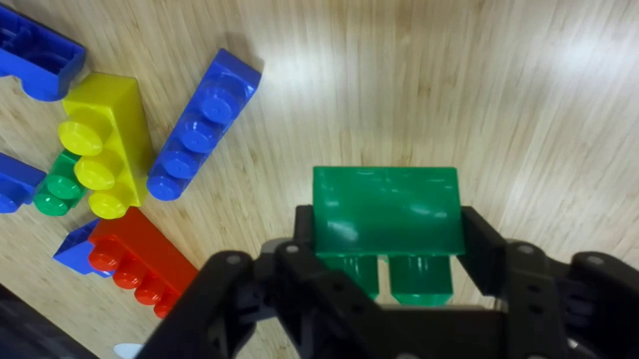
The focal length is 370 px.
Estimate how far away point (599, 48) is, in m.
0.217
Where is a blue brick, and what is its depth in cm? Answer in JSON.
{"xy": [21, 177], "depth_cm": 32.7}
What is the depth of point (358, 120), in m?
0.267
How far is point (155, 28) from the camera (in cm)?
23.7
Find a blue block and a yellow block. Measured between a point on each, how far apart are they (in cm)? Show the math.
Blue block: at (227, 88), depth: about 22.9 cm
Yellow block: at (103, 132), depth: about 24.2 cm
Difference across the image: about 8.9 cm
Depth difference = 24.2 - 22.9 = 1.3 cm
Straight-line distance = sqrt(difference across the image^2 + depth difference^2) = sqrt(8.9^2 + 1.3^2) = 9.0 cm
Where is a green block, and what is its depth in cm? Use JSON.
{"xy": [61, 191], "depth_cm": 29.8}
